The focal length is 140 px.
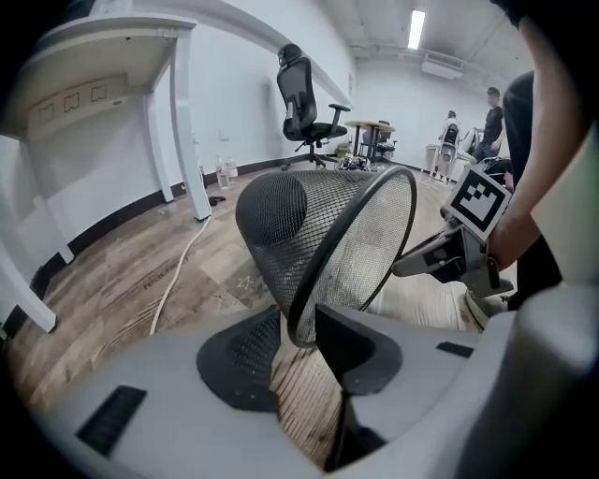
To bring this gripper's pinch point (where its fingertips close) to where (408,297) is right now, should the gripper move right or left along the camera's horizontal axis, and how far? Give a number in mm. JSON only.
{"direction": "right", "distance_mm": 226}

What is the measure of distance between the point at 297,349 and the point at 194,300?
0.216 meters

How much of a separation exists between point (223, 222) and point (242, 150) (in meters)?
0.989

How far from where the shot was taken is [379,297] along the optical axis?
0.248 meters

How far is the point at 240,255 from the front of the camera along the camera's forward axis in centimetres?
34.4

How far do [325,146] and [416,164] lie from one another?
2866 millimetres

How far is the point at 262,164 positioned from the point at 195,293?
57.37 inches

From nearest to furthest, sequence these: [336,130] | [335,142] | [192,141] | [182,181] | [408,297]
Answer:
[408,297] < [192,141] < [182,181] < [336,130] < [335,142]

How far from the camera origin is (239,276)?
11.43 inches

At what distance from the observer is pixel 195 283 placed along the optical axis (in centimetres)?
26.3

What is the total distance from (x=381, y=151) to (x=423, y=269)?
4423mm

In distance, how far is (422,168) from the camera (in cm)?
301.0

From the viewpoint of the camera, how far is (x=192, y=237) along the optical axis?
1.331 ft

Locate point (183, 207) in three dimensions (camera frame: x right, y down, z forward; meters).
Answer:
(-0.605, -0.160, 0.622)

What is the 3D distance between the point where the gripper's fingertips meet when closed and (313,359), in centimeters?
13.8

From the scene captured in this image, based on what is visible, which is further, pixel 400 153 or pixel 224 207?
pixel 400 153

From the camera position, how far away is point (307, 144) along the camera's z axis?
1.298 metres

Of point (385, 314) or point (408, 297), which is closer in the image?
point (385, 314)

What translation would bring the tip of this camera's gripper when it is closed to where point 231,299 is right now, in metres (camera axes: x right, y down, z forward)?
(-0.134, 0.066, 0.132)

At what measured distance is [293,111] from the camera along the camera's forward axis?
3.342 ft

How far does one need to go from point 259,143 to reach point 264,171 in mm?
302

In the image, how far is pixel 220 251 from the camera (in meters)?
0.355

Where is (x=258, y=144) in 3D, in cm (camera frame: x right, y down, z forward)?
(-39.2, -93.3, 124.0)

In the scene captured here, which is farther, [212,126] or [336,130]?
[336,130]

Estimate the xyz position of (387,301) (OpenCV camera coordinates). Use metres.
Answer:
(0.176, 0.128, 0.238)

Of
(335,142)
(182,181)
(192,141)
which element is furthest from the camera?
(335,142)

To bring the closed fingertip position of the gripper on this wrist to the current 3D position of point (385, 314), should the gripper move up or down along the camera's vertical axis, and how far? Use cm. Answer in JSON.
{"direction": "down", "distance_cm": 9.0}
